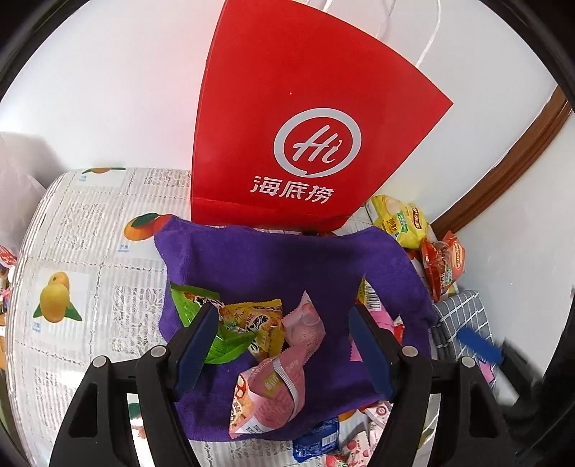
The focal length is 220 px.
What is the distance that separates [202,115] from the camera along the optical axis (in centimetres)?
14.7

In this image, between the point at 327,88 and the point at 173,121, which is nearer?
the point at 327,88

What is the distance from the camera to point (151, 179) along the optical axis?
0.939ft

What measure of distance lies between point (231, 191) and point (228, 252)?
68mm

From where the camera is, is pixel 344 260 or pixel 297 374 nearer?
pixel 297 374

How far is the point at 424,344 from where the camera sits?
0.255 metres

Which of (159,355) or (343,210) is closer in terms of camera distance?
(159,355)

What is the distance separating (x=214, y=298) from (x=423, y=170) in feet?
1.552

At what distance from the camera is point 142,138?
0.814 ft

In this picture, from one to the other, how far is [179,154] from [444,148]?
0.502 meters

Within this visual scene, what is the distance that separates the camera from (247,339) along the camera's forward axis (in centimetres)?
17.6

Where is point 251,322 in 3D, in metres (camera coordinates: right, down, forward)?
(-0.029, 0.065, 0.191)

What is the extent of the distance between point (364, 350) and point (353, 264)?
9.07 inches

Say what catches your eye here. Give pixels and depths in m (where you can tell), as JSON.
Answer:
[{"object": "larger pink packet", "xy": [270, 392], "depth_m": 0.123}, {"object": "yellow chip bag", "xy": [399, 223], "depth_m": 0.367}, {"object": "purple towel", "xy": [288, 259], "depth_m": 0.274}, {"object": "fruit-print tablecloth", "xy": [90, 252]}, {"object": "small pink packet", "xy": [306, 323], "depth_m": 0.224}, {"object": "red paper bag", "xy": [309, 144], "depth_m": 0.186}]

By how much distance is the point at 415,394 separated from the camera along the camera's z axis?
5.0 cm

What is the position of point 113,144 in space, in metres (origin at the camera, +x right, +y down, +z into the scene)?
(-0.264, -0.163, 0.237)

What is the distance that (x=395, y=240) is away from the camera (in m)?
0.352

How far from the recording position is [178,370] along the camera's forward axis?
0.065 m
